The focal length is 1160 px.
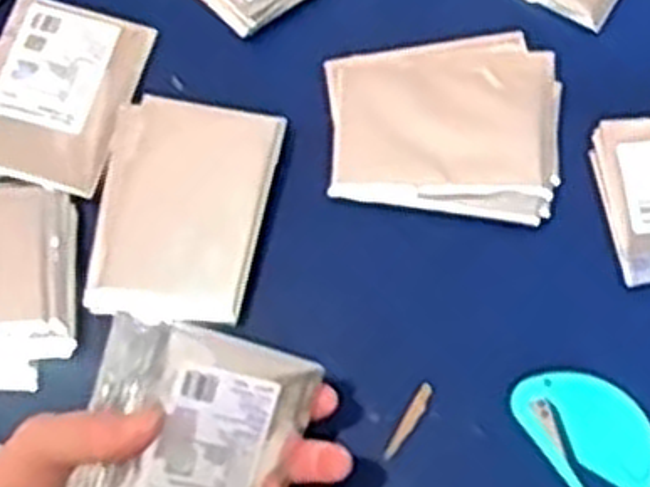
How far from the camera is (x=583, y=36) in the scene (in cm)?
57.9

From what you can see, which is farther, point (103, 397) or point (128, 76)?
point (128, 76)

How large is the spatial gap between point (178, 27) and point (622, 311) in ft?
0.88

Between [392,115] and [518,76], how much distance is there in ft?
0.22

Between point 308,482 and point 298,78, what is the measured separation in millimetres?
209

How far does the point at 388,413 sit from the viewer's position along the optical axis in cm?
52.6

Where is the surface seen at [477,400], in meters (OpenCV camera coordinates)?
(0.070, 0.071, 0.523)

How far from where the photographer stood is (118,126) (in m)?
0.58

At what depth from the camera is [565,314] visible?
53.0 centimetres

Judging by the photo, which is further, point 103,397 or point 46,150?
point 46,150

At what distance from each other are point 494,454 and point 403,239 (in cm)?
11.0

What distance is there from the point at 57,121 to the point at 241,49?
0.316 ft

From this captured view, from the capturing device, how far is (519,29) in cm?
58.2

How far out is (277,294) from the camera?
546 mm

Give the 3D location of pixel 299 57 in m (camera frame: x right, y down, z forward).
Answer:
(-0.012, -0.094, 0.591)

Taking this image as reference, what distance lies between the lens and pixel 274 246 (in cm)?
55.3

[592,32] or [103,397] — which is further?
[592,32]

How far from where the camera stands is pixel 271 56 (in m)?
0.59

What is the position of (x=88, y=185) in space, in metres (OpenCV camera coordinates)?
(-0.113, -0.028, 0.571)

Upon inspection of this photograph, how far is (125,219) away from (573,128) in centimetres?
21.9

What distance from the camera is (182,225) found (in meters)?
0.56
